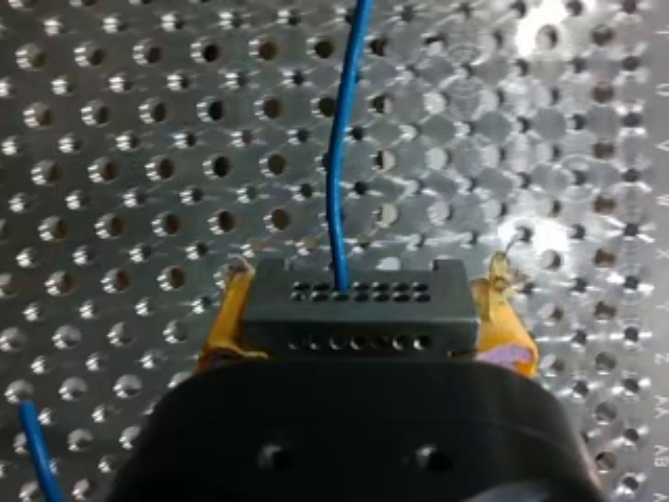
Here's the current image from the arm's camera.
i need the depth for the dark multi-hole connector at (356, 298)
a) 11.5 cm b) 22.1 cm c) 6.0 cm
a
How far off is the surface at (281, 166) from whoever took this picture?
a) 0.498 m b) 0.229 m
b
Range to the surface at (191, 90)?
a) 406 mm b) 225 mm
b
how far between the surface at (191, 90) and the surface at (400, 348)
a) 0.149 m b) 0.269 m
a
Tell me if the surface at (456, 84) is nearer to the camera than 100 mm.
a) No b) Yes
a
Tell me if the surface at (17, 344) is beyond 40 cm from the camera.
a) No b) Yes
a
